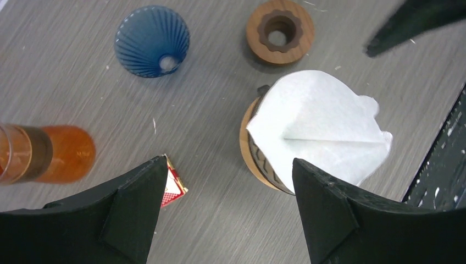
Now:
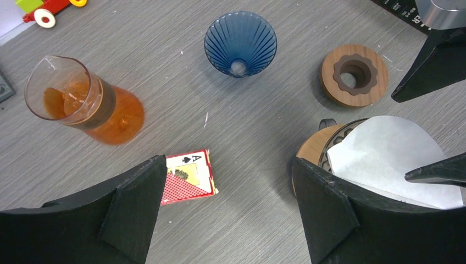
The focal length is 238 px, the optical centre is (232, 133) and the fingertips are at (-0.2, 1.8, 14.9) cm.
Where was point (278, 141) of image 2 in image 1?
[230, 121]
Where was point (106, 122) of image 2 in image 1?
[52, 164]
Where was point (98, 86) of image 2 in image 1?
[21, 135]
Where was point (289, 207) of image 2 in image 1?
[260, 179]
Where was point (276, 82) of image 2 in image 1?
[210, 64]
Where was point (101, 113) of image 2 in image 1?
[38, 159]
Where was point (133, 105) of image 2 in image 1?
[79, 136]
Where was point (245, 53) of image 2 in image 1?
[167, 46]
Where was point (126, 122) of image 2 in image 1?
[83, 153]
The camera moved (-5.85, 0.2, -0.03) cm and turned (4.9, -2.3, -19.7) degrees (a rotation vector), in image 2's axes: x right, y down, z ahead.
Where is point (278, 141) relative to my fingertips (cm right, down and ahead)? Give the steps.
In image 1: (230, 121)
Lens distortion: small
Corrected for the turn = (230, 121) rotated by (-4.9, 2.3, 19.7) degrees = (240, 143)
Parallax in x = 240 - 278 = -38 px
Pixels from centre = 240 - 232 = 8 px
Depth = (focal length * move right - pixels from centre * move ahead) / parallax = (238 * (-5.85) - 8 * (-0.03)) / (-38) = (-1392.3 - (-0.24)) / (-38) = -1392.06 / (-38) = 36.6 cm
Right of the camera = (x - centre x) * depth / focal length = (278 - 232) * 36.6 / 238 = 7.1 cm
Down from the camera = (y - centre y) * depth / focal length = (141 - 133) * 36.6 / 238 = 1.2 cm
From the fingertips = (right, down, depth) - fingertips = (7.1, 1.2, 36.6) - (-0.2, 1.8, 14.9) = (7.3, -0.6, 21.7) cm
Between the fingers? no
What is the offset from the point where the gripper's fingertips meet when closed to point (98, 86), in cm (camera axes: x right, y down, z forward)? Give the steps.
In image 1: (21, 135)
Lens distortion: small
Corrected for the turn = (21, 135) rotated by (-4.9, 2.3, 19.7) degrees = (47, 88)
Parallax in x = 47 - 98 = -51 px
Pixels from centre = 47 - 232 = -185 px
Depth = (focal length * move right - pixels from centre * move ahead) / parallax = (238 * (-5.85) - (-185) * (-0.03)) / (-51) = (-1392.3 - 5.55) / (-51) = -1397.85 / (-51) = 27.4 cm
Right of the camera ~ -15.6 cm
Down from the camera ~ -5.5 cm
From the fingertips = (right, down, depth) - fingertips = (-15.6, -5.5, 27.4) - (-0.2, 1.8, 14.9) = (-15.4, -7.3, 12.5) cm
Between the fingers? no
